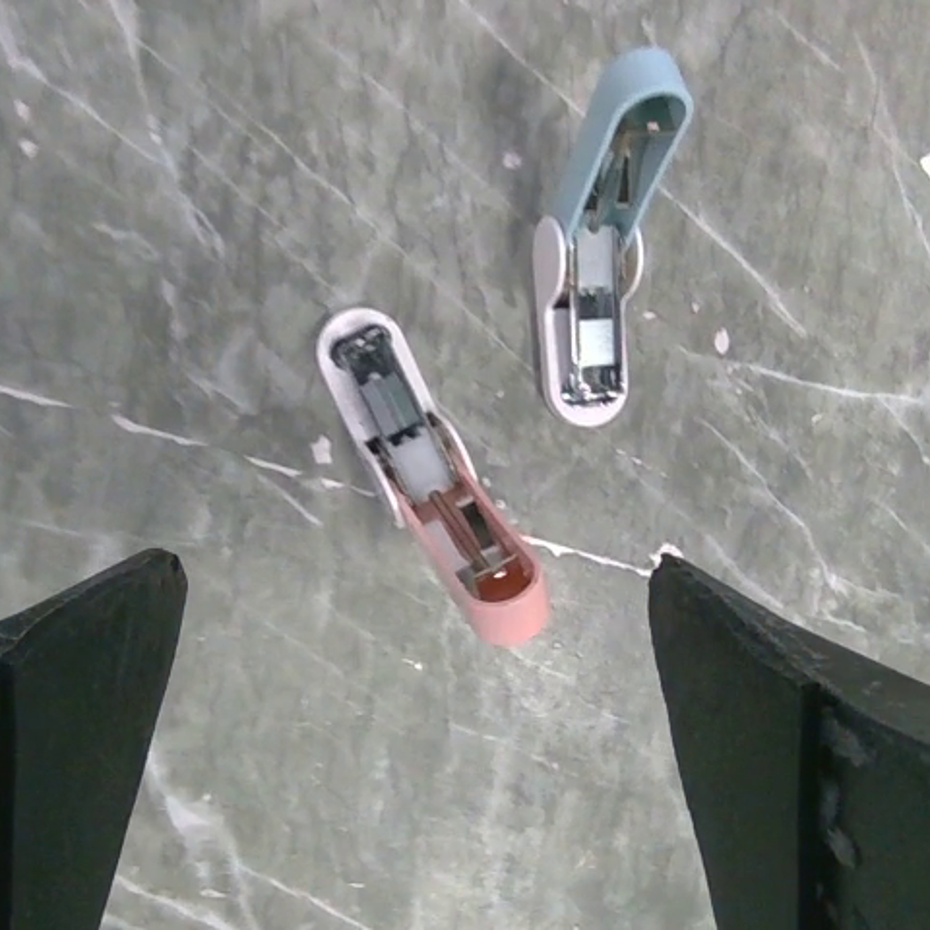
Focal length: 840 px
Please report the distance between the fingertips and the blue stapler at (588, 237). In cm, please.
Answer:
I estimate 14.7 cm.
Tell me the gap between the fingertips and the small pink stapler at (409, 446). In cm, please.
Answer:
10.5 cm away.
